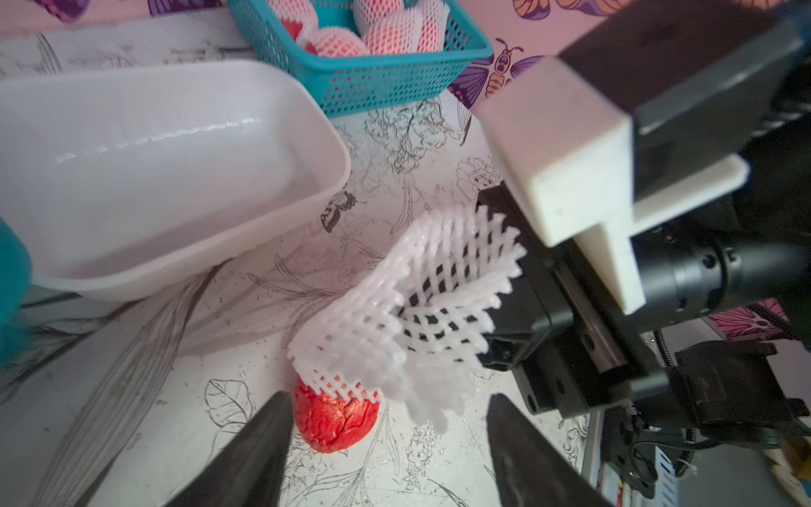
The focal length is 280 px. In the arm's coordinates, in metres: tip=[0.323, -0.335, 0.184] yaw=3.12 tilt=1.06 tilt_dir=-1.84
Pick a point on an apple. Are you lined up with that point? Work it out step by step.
Apple: pixel (336, 420)
Where the gripper would land if lowered straight down: (322, 419)
Error right in the image ≈ 0.009 m
Error up in the image ≈ 0.000 m
Image right, in the arm's axes = (cos(yaw), sin(yaw)) = (cos(3.12), sin(3.12)) = (-1.000, 0.022)
Image up, in the arm's axes = (-sin(yaw), cos(yaw)) = (-0.022, -1.000)
Move = error right * image right + error up * image up = 0.009 * (-1.000, 0.022) + 0.000 * (-0.022, -1.000) = (-0.009, 0.000) m
Target = tip + move = (0.323, -0.335) + (-0.009, 0.000) = (0.314, -0.335) m
Length of the move = sqrt((-0.009)^2 + 0.000^2) = 0.009 m
Lined up (within 0.02 m)? 0.009 < 0.02, so yes
